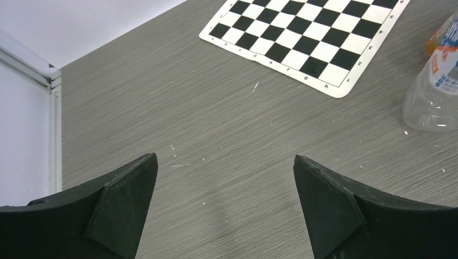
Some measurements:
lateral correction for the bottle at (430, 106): right
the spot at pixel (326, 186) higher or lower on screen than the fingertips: lower
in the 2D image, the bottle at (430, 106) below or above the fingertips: above
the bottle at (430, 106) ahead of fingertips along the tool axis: 11.8 centimeters
